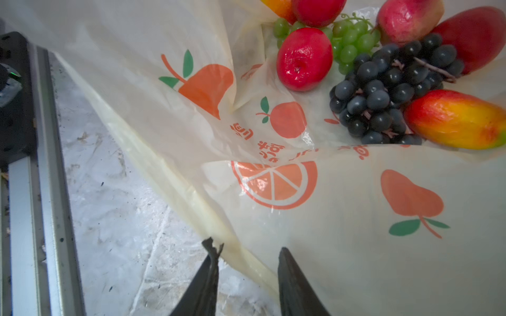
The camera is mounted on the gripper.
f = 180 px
Sweeping right in the camera image, does the gripper travel away from or toward the red-yellow mango-like fruit at <457, 120>? toward
Cropping away the lower part of the picture bit by bit, which of the red apple at <303, 58> or the red-yellow mango-like fruit at <457, 120> is the last to remain? the red apple
Measuring in pixels up from the bottom edge of the photo, is the red apple at <303, 58> at a lesser height than the red-yellow mango-like fruit at <457, 120>? no
I want to add a text label beside the red apple at <303, 58> on its side away from the gripper. Should it go to the right or left of the red apple at <303, 58>? right
A tray lid slides in from the camera's right side. Which is hidden last: the red apple at <303, 58> or the red-yellow mango-like fruit at <457, 120>? the red apple
